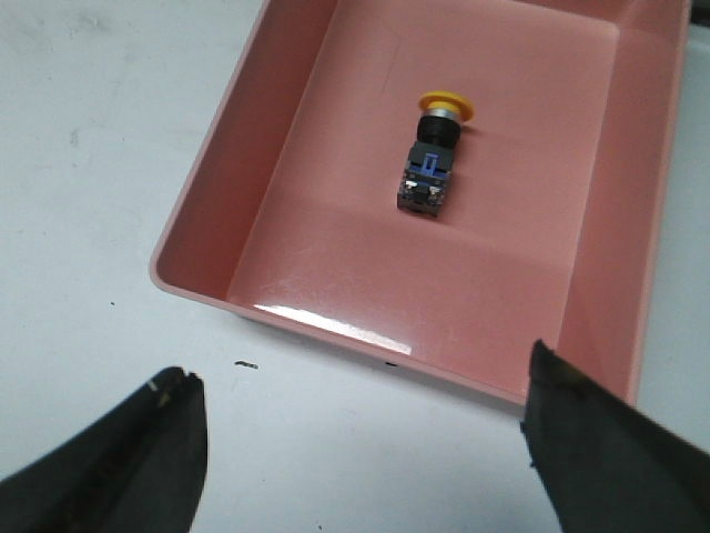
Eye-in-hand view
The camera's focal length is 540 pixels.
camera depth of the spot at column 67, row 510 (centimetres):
6.7
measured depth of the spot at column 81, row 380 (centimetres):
36.0
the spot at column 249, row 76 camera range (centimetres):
31.8
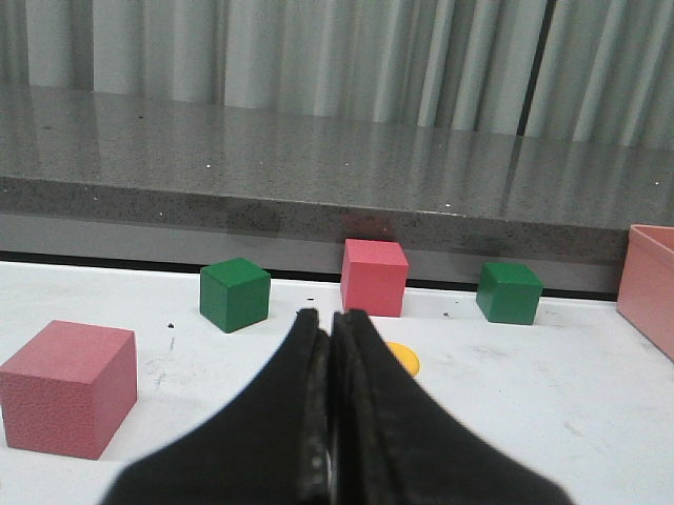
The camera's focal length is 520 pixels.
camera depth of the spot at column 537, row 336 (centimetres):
53.3
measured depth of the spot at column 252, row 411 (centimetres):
7.4
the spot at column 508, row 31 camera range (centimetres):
112.5
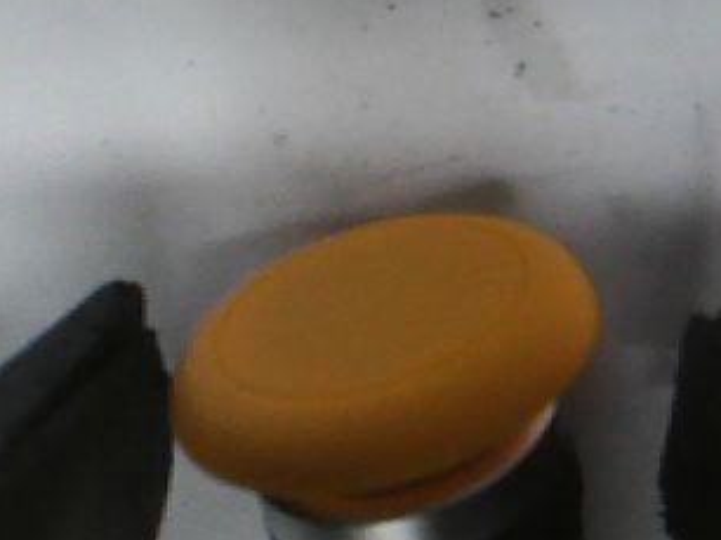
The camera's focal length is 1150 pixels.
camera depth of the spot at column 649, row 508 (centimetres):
13.7
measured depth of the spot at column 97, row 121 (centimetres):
12.2
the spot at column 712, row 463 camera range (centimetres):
11.4
